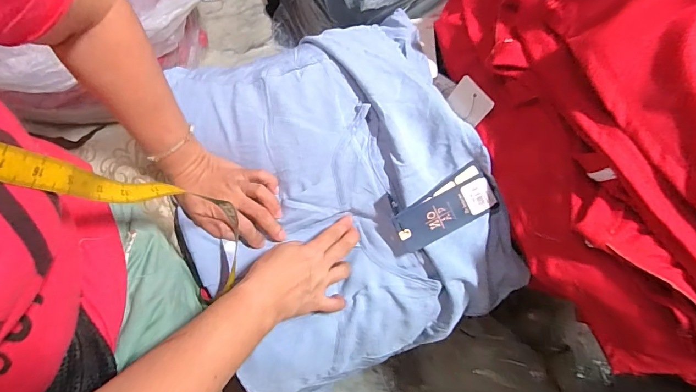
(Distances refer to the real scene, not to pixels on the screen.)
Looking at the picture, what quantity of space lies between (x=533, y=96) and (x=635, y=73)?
0.268ft

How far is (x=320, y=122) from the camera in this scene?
1.517 ft

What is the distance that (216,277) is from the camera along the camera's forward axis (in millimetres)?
429

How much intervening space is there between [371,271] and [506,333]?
426mm

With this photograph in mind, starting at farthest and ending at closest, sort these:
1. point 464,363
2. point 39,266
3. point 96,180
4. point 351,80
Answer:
1. point 464,363
2. point 351,80
3. point 96,180
4. point 39,266

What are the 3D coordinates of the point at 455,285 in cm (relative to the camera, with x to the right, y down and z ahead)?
(11.9, 9.9, 43.5)

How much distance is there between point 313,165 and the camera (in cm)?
45.1

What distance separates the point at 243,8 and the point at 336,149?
78.1cm

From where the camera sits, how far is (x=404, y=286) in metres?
0.451

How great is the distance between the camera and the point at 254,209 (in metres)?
0.442

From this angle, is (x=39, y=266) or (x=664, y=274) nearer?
(x=39, y=266)

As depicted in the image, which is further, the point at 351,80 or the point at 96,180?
the point at 351,80

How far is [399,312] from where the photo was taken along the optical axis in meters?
0.456

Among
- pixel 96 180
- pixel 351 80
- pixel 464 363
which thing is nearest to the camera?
pixel 96 180

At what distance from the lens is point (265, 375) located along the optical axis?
1.433 ft

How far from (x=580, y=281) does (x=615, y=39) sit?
206 mm

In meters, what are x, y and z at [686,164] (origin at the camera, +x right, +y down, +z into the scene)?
(0.264, -0.025, 0.311)

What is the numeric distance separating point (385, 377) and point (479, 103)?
0.700 meters

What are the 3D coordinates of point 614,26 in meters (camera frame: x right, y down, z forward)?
(0.217, -0.138, 0.319)

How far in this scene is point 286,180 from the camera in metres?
0.459

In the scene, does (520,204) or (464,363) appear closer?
(520,204)

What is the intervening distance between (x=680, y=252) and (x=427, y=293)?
22.7cm

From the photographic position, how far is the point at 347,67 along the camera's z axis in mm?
469
